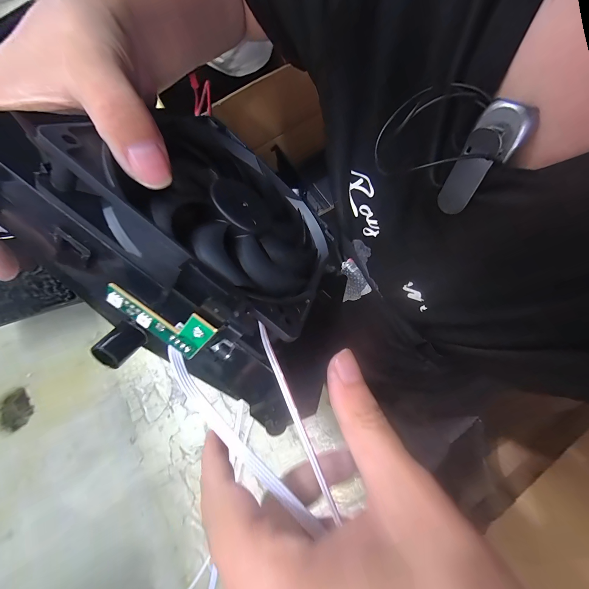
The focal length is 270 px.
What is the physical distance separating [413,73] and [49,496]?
1.659ft

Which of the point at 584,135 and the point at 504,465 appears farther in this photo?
the point at 504,465

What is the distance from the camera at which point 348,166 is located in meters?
0.25

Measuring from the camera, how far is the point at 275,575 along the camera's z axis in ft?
0.24

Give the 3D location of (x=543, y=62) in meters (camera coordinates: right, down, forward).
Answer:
(0.118, -0.110, 0.126)

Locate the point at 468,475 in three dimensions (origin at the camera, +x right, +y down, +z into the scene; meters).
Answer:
(0.378, 0.394, 0.577)

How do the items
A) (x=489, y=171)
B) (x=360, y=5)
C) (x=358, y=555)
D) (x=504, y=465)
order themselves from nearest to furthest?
(x=358, y=555)
(x=489, y=171)
(x=360, y=5)
(x=504, y=465)

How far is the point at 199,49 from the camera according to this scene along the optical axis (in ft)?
0.75

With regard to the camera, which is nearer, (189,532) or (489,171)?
(489,171)

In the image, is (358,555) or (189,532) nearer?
(358,555)

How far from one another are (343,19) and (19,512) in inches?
21.48

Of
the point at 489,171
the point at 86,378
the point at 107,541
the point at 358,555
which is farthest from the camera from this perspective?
the point at 86,378

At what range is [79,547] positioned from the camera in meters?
0.26

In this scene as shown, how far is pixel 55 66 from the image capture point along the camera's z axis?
0.359 feet

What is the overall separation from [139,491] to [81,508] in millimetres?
59

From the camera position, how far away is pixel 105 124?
0.329 feet

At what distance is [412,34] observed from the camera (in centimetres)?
17.4

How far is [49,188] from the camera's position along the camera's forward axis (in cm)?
10.3

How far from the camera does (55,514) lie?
0.27 m

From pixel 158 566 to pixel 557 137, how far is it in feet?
1.45

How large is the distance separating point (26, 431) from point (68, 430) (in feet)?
0.15

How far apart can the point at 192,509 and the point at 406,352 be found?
0.922 feet

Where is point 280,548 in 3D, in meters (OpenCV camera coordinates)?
(-0.004, 0.075, 0.078)
